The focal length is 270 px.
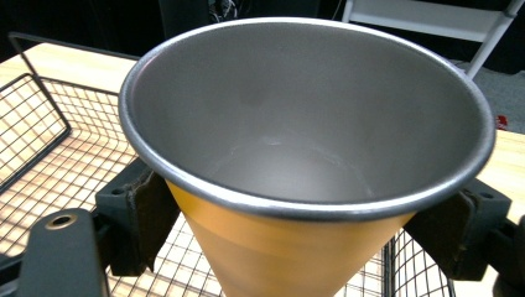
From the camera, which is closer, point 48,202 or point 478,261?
point 478,261

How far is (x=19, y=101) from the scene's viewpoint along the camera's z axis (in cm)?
35.4

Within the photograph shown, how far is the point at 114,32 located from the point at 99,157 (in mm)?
1331

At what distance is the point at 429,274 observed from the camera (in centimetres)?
21.6

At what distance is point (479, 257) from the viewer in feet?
0.22

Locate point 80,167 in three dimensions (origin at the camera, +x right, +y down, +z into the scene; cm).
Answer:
(-19.2, 2.0, 28.1)

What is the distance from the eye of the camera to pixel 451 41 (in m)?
1.68

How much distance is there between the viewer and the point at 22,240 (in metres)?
0.23

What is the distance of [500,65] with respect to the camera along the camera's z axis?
1.63m

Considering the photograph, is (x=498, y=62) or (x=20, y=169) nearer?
(x=20, y=169)

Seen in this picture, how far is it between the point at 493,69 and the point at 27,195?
223.8 centimetres

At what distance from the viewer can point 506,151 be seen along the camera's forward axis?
312mm

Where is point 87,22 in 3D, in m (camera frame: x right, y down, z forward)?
(-0.813, -0.590, 1.243)

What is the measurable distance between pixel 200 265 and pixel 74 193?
0.15m

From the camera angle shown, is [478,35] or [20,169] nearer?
[20,169]

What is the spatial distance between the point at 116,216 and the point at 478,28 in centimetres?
183.3

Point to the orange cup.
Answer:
(291, 248)

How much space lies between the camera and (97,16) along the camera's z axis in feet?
4.00
